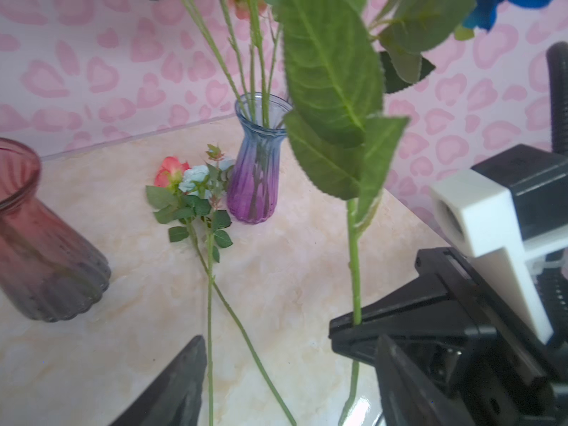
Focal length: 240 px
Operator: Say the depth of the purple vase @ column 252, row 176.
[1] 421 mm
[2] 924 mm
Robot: [1] 421 mm
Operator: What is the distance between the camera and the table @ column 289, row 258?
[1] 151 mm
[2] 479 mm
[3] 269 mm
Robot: [2] 479 mm
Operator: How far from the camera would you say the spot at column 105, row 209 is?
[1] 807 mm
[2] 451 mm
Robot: [2] 451 mm
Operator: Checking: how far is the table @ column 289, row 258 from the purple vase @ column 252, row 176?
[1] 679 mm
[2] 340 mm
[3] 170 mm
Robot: [3] 170 mm
